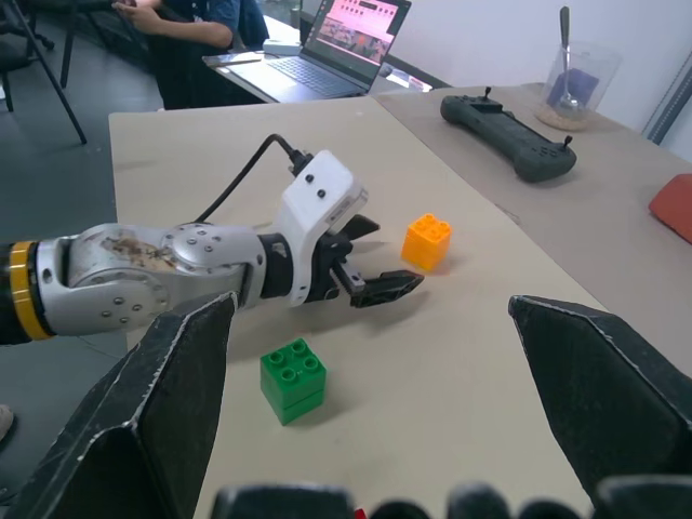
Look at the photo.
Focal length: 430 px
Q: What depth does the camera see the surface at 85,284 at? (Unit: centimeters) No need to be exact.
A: ~23 centimeters
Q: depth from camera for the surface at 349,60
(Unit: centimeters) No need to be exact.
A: ~112 centimeters
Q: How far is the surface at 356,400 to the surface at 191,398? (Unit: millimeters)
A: ~228 millimeters
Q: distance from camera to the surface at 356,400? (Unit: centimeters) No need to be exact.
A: ~29 centimeters
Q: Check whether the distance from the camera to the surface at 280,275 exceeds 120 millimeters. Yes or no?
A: Yes
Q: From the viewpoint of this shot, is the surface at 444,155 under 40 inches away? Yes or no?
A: Yes
